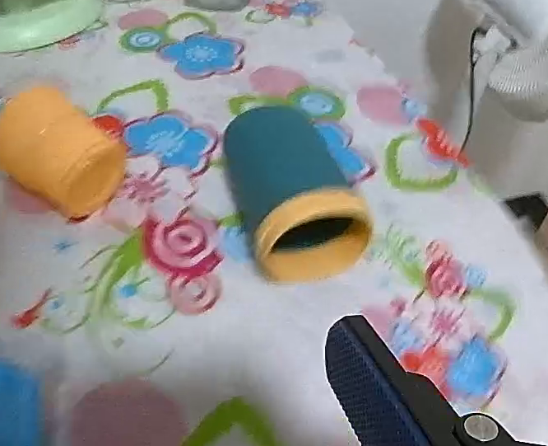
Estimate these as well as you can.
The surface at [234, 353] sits 25.9 cm from the camera.
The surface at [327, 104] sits 42.5 cm from the camera.
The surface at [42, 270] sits 27.8 cm from the camera.
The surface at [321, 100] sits 42.9 cm from the camera.
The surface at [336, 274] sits 30.1 cm from the camera.
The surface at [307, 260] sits 29.9 cm from the camera.
